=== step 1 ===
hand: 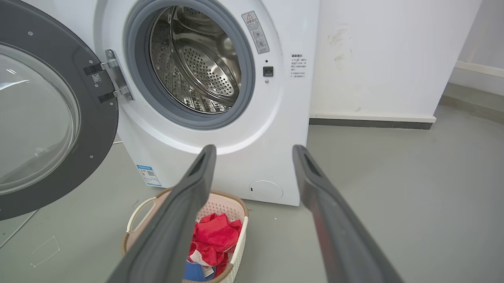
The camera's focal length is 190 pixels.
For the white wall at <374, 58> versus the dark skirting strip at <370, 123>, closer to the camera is the white wall.
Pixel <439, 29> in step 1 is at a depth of 75.6 centimeters.
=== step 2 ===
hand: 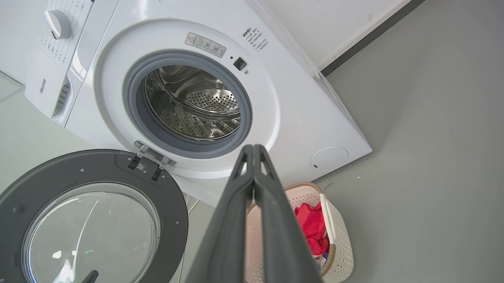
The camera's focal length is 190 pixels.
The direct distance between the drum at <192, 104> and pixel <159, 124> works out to 31.0 centimeters.
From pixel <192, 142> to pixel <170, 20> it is 38.8 centimeters.
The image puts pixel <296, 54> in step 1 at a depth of 38.2 centimeters.
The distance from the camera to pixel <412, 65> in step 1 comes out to 85.2 centimeters.
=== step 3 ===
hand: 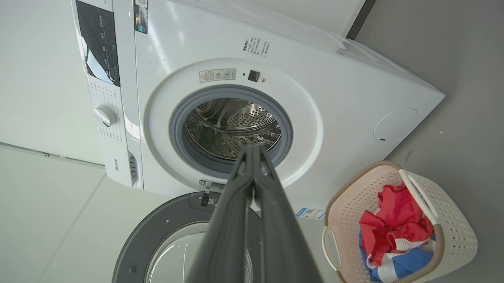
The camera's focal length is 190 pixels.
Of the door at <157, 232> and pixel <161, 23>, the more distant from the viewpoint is the door at <157, 232>.
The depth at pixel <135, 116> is 47.8 centimeters.
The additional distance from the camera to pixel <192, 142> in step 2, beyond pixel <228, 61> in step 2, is 24.1 centimeters.
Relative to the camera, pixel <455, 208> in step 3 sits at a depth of 37.3 centimeters.
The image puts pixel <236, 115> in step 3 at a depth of 91.9 centimeters.
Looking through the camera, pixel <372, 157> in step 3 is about 57.0 centimeters away.
